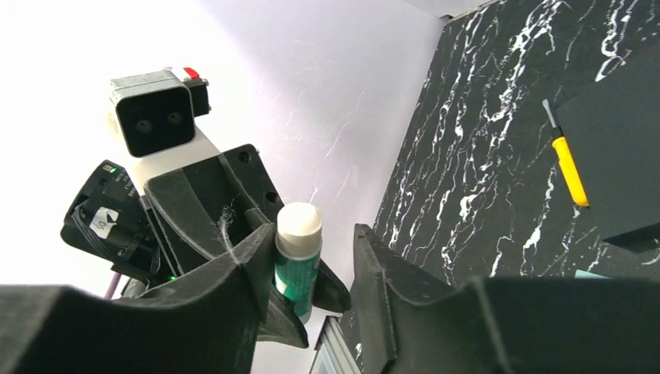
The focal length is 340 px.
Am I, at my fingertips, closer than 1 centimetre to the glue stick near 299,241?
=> no
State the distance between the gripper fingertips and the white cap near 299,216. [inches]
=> 0.8
